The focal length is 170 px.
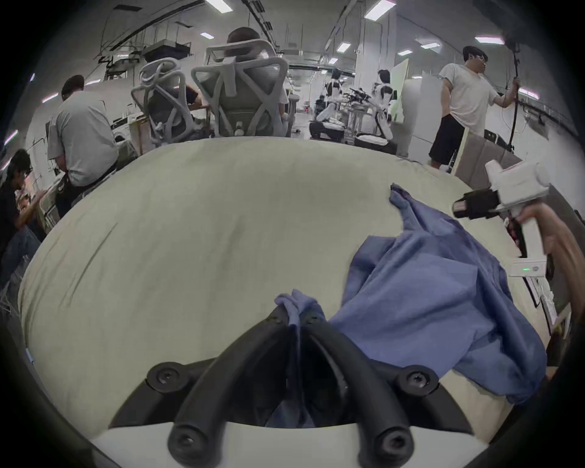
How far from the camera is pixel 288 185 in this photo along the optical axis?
1.228 ft

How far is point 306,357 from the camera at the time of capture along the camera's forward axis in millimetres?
80

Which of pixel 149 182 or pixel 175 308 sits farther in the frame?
pixel 149 182

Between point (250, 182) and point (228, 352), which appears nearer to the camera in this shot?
point (228, 352)

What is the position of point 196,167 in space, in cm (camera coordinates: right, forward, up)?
(-29.7, 45.3, 20.7)

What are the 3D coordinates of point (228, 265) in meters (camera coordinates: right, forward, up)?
(-0.079, 0.201, -0.038)

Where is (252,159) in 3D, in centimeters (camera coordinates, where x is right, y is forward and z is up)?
(-12.8, 50.2, 23.7)

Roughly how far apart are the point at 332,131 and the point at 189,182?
3.36m

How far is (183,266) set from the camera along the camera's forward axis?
19.2 centimetres

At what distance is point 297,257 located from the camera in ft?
0.72

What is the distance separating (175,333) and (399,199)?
0.46m

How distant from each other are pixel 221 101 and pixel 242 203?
853 mm

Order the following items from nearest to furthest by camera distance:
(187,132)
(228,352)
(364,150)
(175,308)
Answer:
(228,352)
(175,308)
(364,150)
(187,132)

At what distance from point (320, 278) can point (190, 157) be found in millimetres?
624

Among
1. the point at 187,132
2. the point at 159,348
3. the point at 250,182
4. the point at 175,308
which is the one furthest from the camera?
the point at 187,132

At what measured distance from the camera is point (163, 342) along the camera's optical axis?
119mm

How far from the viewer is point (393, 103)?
198.6 cm

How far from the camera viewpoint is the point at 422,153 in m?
2.25

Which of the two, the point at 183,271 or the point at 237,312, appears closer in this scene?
the point at 237,312

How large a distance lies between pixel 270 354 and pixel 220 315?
0.349 ft

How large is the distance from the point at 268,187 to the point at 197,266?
0.748 feet

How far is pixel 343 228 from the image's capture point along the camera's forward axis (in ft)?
0.89

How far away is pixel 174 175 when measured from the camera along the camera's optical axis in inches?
16.08
